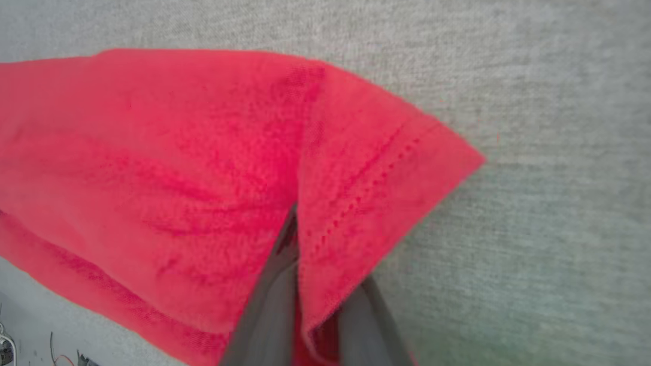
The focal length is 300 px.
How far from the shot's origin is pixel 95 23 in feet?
0.45

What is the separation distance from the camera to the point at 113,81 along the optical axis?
0.13 meters

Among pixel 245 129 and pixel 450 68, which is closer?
pixel 450 68

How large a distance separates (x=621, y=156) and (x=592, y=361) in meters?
0.05

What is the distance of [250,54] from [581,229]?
10.4 centimetres

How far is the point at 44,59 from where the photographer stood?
6.22 inches

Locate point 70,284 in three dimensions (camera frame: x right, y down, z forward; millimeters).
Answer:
(-149, 59, 158)

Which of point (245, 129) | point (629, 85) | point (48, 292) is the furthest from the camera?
point (48, 292)

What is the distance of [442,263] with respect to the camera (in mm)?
86

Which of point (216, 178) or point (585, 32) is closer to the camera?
point (585, 32)

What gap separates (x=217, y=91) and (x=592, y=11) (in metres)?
0.11

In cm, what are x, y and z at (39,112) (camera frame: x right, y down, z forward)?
(-16.4, -4.1, 15.2)

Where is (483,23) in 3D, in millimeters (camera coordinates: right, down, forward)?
(40, -41, 77)

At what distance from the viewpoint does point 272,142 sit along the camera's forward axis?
100 mm

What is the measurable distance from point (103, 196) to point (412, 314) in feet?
0.47

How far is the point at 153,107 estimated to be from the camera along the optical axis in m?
0.12

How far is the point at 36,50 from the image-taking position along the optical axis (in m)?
0.16

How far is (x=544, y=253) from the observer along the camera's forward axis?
3.03 inches

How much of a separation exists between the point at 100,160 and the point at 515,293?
0.17 metres

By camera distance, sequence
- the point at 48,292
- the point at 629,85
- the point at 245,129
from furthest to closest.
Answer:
the point at 48,292 → the point at 245,129 → the point at 629,85

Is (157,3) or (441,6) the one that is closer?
(441,6)

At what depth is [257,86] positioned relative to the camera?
0.311 feet

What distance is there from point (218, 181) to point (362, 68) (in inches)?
2.43
